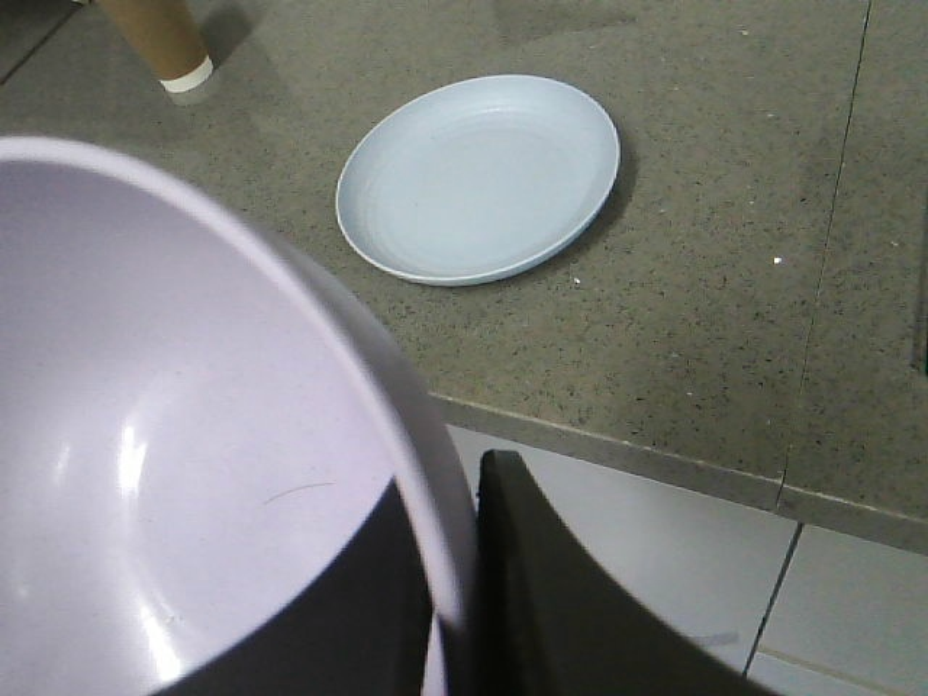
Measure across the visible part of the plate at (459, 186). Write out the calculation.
Real size ≈ 22.1 cm
Opposite edges: (341, 226), (617, 134)
Size in pixels = sqrt((617 - 341)^2 + (226 - 134)^2) = 291 px
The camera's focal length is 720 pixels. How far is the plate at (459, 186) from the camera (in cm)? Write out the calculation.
Depth = focal length * real size / size in pixels = 720 * 22.1 / 291 = 54.7 cm
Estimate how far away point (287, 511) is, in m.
0.145
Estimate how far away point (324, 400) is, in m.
0.137
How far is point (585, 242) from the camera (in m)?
0.525
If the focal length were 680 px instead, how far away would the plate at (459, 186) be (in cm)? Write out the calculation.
Depth = focal length * real size / size in pixels = 680 * 22.1 / 291 = 51.6 cm
